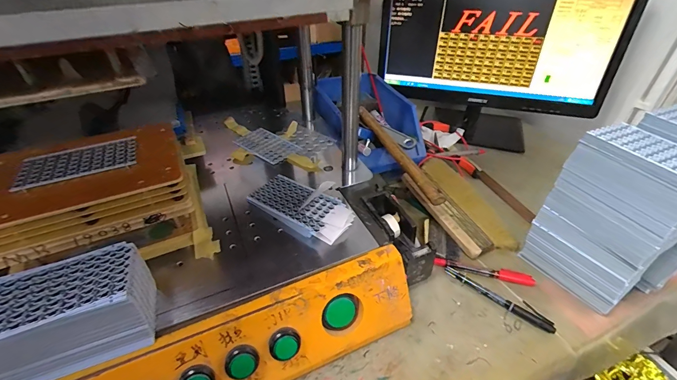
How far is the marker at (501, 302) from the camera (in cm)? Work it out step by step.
Edge pixels: (445, 270), (555, 331)
Real size across the view ~ 16.5 cm
Size in the image = sqrt((555 - 445)**2 + (331 - 270)**2) = 126 px
Focal length ~ 330 px
Distance from the camera = focal length * real size / size in the image = 330 * 16.5 / 126 = 43.2 cm
